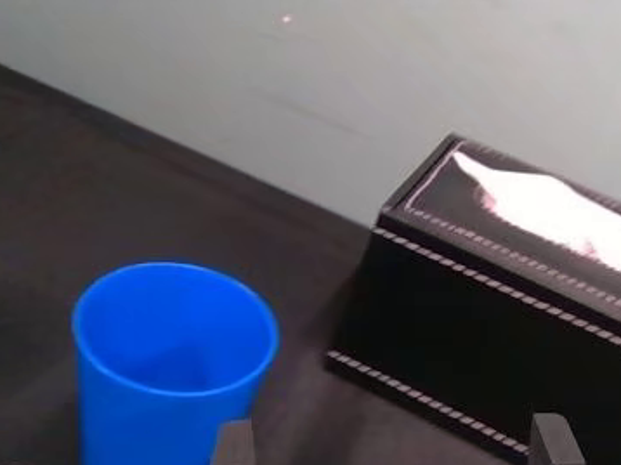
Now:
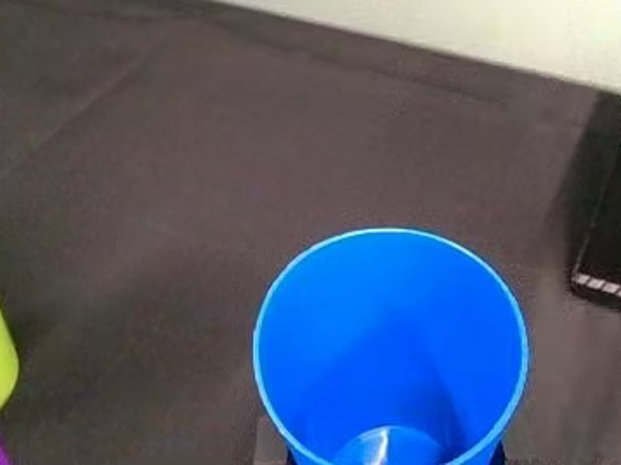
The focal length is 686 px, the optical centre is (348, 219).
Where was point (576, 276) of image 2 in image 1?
[330, 351]
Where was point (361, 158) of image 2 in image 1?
[183, 244]
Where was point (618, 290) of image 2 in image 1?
[358, 366]
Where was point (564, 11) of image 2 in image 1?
[379, 184]
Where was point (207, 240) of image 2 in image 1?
[35, 278]
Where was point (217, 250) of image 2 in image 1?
[43, 287]
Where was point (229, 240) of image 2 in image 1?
[55, 281]
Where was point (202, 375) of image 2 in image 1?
[6, 376]
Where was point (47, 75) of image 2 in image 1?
out of view
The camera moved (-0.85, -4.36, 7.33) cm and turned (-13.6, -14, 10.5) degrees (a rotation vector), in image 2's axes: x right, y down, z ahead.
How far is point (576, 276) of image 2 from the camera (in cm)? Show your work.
Same point in image 1: (330, 351)
Lens distortion: small
Without the rotation = (330, 351) rotated by (13.6, 14, -10.5) degrees = (509, 173)
Disparity in y = 173 - 276 = -103 px
Pixels from centre = 173 - 219 = -46 px
Depth = (focal length * move down - pixels from centre * move ahead) / disparity = (686 * (-4.36) - (-46) * 7.33) / (-103) = (-2990.96 - (-337.18)) / (-103) = -2653.78 / (-103) = 25.8 cm
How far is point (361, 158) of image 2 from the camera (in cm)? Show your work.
Same point in image 1: (183, 244)
Lens distortion: small
Without the rotation = (183, 244) rotated by (13.6, 14, -10.5) degrees = (345, 95)
Disparity in y = 95 - 158 = -63 px
Pixels from centre = 95 - 219 = -124 px
Depth = (focal length * move down - pixels from centre * move ahead) / disparity = (686 * (-4.36) - (-124) * 7.33) / (-63) = (-2990.96 - (-908.92)) / (-63) = -2082.04 / (-63) = 33.0 cm
